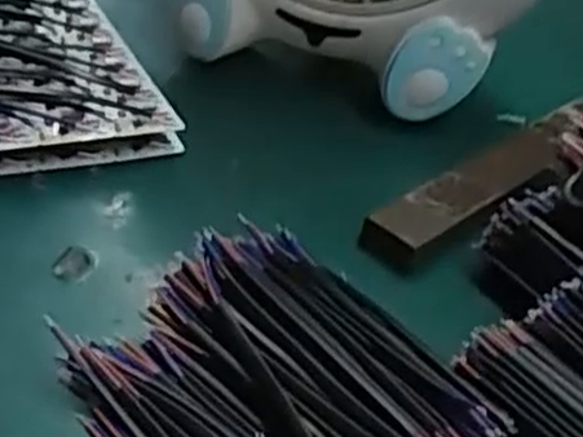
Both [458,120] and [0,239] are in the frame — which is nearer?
[0,239]

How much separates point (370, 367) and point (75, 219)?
165 millimetres

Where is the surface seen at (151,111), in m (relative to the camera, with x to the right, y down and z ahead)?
(-0.076, -0.058, 0.478)

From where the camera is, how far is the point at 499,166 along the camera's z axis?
1.528 feet

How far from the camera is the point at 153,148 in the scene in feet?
1.57

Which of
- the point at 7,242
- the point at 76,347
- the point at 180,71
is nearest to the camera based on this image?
the point at 76,347

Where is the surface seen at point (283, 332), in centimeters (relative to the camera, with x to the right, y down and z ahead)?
(-0.4, 4.6, 36.0)

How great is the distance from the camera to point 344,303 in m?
0.39

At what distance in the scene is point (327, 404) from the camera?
1.110 ft

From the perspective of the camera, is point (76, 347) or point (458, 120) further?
point (458, 120)

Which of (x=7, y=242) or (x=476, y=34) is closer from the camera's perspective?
(x=7, y=242)

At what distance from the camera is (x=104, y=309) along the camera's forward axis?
1.231 feet

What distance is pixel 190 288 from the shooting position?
377mm

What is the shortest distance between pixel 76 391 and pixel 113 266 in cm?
7.5

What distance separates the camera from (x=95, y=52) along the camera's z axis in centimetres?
53.4

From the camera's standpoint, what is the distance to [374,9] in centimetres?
52.7

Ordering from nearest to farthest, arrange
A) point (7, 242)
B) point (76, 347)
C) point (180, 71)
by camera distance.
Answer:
point (76, 347) → point (7, 242) → point (180, 71)

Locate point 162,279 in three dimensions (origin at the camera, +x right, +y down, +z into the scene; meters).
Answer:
(-0.057, 0.027, 0.384)

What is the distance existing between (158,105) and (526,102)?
233mm

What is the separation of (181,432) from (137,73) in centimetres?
25.3

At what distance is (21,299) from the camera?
377 millimetres

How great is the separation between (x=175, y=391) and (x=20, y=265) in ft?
0.34

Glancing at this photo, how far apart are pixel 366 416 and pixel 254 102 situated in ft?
0.95
